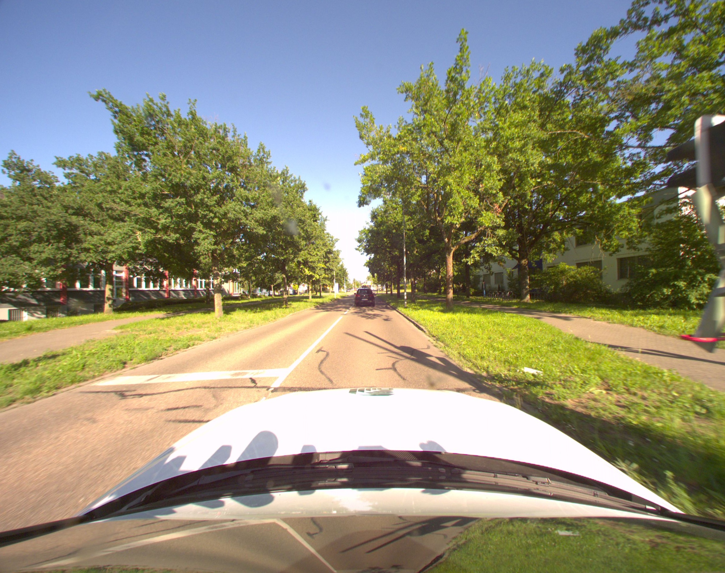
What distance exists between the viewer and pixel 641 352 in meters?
5.91

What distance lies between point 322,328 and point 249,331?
10.0 feet

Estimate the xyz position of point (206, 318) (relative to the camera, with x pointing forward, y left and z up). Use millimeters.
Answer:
(14807, 8771, -1815)

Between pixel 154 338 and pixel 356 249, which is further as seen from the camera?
pixel 356 249

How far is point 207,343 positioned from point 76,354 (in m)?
2.84

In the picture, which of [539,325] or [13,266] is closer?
[539,325]

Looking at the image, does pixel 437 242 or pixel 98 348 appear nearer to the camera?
pixel 98 348

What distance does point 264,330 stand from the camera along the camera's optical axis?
11243mm

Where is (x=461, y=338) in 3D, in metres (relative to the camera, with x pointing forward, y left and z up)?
(7.50, -2.60, -1.48)

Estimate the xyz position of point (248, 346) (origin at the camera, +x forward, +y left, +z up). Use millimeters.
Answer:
(7769, 3403, -1732)

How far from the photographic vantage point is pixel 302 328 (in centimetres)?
1121

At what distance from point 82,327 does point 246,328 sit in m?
8.38

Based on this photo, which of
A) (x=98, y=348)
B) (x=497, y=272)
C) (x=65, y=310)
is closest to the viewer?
(x=98, y=348)

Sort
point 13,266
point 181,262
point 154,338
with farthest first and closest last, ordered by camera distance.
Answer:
1. point 181,262
2. point 13,266
3. point 154,338

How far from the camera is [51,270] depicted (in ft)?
47.7

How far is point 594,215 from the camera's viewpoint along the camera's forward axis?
57.2ft

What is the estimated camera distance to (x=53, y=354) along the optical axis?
7.10 metres

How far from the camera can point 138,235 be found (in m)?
10.6

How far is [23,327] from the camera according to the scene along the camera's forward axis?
12.3 m

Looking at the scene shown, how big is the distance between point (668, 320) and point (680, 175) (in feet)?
34.4

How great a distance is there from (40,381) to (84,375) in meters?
0.52

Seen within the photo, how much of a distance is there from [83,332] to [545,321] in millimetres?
19153

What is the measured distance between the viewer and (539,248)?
21824mm
